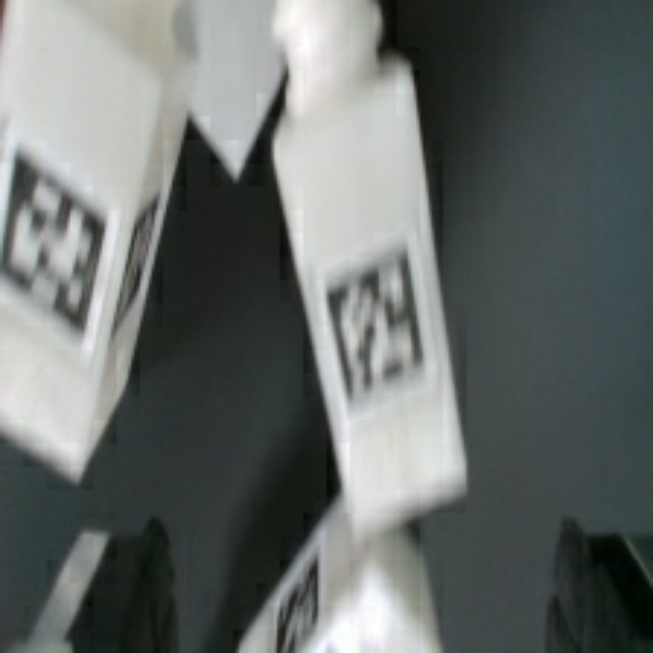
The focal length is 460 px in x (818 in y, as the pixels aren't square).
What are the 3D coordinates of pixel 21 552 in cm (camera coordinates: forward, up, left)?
(16.4, -4.6, 11.0)

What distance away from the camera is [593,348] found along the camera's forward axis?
0.154 meters

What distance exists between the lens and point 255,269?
14.4 centimetres

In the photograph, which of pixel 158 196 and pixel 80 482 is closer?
pixel 158 196

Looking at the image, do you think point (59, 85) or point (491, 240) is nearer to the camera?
point (59, 85)

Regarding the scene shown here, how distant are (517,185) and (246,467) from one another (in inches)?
4.04

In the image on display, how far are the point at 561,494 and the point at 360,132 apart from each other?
0.375 ft

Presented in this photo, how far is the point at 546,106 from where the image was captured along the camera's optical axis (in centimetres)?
13.7

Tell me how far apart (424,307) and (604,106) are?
72 mm

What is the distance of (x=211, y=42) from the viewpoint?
128mm

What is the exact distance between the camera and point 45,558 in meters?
0.164

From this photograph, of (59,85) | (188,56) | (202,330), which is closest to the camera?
(59,85)

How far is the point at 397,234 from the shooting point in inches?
4.30

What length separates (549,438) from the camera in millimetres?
162

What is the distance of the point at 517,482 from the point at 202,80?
0.130 m

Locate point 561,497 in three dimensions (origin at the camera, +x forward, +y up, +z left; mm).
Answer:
(167, -36, -83)

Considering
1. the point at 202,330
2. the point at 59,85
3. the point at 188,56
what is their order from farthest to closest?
the point at 202,330, the point at 188,56, the point at 59,85

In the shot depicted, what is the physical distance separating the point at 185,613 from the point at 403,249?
0.387ft

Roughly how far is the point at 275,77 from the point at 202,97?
0.069 feet

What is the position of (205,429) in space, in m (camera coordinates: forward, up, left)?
(0.155, -0.021, 0.042)

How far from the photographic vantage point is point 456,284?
148 mm

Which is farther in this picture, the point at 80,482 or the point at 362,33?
the point at 80,482

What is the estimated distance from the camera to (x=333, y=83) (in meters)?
0.111
